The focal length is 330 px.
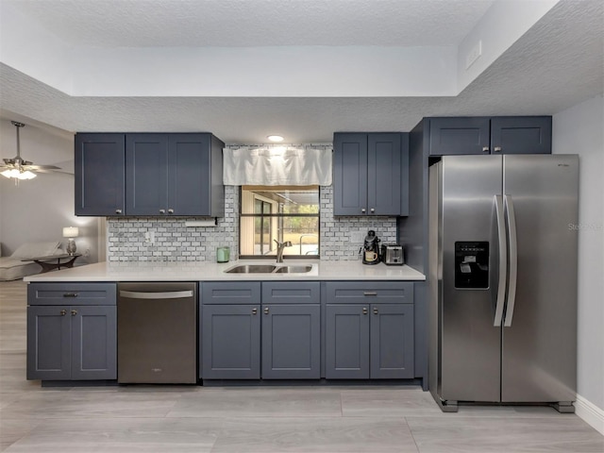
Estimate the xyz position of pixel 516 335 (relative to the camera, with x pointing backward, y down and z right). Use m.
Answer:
(-2.30, 0.77, 1.51)

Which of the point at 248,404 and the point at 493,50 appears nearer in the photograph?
the point at 493,50

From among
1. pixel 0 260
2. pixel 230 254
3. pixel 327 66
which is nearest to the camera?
pixel 327 66

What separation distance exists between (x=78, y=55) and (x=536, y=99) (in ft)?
10.3

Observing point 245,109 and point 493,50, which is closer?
point 493,50

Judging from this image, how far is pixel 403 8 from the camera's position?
1.78 metres

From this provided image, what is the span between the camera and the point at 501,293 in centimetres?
225

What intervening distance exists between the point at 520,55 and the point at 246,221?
9.00ft

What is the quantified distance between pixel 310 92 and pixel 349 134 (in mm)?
941

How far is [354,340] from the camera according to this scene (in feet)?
8.61

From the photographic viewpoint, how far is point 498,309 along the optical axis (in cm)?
227

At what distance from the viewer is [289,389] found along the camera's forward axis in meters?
2.63

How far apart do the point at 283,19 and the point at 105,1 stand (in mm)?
945

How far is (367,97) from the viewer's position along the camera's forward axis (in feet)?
7.26

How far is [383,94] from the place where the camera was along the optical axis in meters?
2.20

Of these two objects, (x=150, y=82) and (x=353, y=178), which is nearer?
(x=150, y=82)

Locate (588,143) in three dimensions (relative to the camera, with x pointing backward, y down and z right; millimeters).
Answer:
(-2252, -568, 1968)

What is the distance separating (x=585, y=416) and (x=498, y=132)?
2103 millimetres

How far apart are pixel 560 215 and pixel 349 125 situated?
1693 millimetres

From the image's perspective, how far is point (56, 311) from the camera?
260 centimetres

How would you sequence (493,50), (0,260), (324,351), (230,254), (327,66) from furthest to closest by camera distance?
(0,260) → (230,254) → (324,351) → (327,66) → (493,50)

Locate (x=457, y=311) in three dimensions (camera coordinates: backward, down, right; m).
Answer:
(-2.34, 0.61, 1.11)

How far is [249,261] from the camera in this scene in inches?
137
